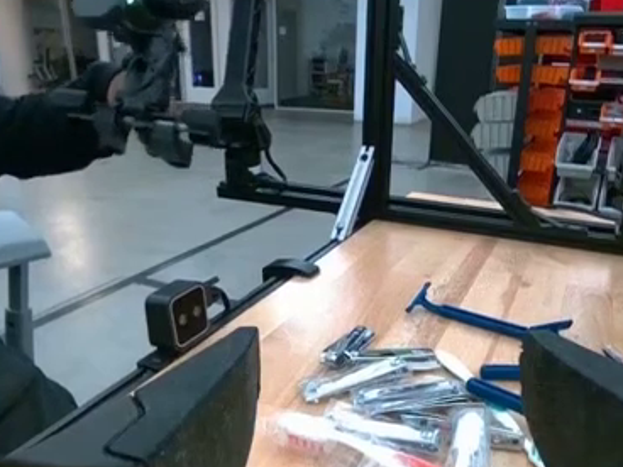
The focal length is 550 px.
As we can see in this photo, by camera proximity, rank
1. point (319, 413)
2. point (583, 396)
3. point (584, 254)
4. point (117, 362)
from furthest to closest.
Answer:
point (117, 362)
point (584, 254)
point (319, 413)
point (583, 396)

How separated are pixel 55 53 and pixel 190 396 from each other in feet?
17.692

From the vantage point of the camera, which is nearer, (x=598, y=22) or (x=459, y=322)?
(x=459, y=322)

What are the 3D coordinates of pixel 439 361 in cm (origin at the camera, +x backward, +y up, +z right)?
(-43.3, -10.2, 10.2)

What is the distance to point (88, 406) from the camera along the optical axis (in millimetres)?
368

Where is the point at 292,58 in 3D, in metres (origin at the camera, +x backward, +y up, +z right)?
(-4.764, 1.489, -0.161)

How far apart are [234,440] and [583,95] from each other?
2.882 meters

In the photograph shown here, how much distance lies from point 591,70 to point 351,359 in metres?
2.564

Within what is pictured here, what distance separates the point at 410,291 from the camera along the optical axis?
57.1 cm

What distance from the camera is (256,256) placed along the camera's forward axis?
2.869 meters

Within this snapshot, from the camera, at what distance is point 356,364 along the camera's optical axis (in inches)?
16.95

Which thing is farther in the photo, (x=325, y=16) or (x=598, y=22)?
(x=325, y=16)

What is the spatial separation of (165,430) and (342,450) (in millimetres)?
289

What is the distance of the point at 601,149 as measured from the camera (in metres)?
2.335

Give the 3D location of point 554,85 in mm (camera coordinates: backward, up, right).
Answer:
(-2712, 735, 1208)

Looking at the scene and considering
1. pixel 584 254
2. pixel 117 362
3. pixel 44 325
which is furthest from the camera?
pixel 44 325

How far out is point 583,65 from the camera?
2.531 meters

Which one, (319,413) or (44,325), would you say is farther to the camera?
(44,325)

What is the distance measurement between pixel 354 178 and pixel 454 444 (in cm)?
49.1

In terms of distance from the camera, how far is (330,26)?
461.0 cm

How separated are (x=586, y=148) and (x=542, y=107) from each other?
17.67 inches

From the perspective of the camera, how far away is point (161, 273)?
2.623 metres

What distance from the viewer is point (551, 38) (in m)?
2.693
